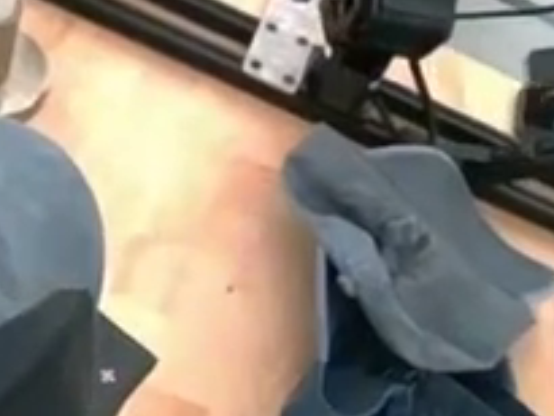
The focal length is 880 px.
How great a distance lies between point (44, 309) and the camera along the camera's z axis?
3.95 inches

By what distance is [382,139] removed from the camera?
76.2 cm

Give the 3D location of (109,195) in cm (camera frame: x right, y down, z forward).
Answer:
(-12.4, -0.9, 63.9)

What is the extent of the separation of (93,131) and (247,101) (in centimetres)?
14.2

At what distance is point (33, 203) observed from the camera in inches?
14.86

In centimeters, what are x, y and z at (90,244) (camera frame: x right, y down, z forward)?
(-8.8, 1.7, 41.2)

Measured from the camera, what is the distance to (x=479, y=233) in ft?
2.346

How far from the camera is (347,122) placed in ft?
2.484

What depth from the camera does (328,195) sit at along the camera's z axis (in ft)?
2.136

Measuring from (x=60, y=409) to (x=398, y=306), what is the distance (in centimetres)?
50.6

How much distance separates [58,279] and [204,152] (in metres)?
0.325

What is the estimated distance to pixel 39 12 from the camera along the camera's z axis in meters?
0.713

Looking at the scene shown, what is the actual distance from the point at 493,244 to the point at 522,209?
8.4 centimetres

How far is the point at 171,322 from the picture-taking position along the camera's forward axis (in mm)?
598

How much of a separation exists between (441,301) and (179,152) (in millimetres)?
232

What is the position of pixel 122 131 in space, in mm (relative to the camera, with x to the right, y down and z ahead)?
(-121, -61, 678)

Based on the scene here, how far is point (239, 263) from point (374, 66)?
203mm

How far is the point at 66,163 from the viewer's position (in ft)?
1.348
